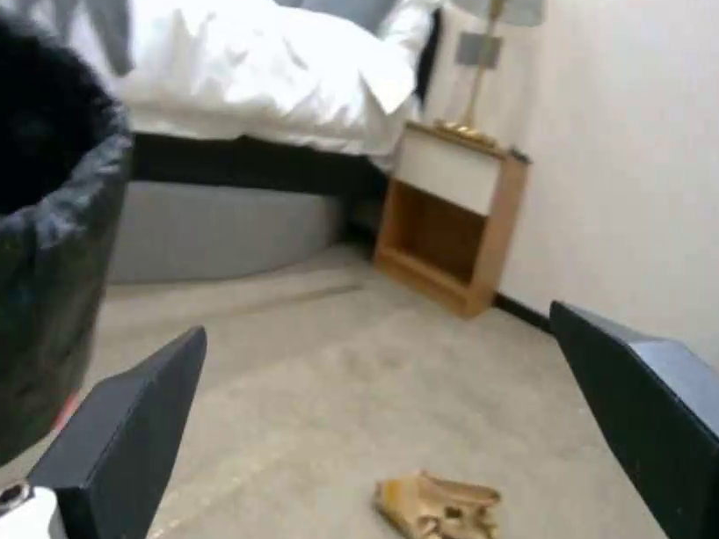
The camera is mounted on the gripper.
direct distance the surface at <468, 264>–the surface at <269, 159>: 0.9 meters
depth reading for the surface at <334, 296>: 1.3 meters
real distance the surface at <709, 195> to the surface at <433, 296>: 0.9 meters
nearest pick (the surface at <468, 264>, the surface at <157, 245>): The surface at <157, 245>
relative depth the surface at <433, 296> wrt the surface at <250, 173>: 0.4 meters
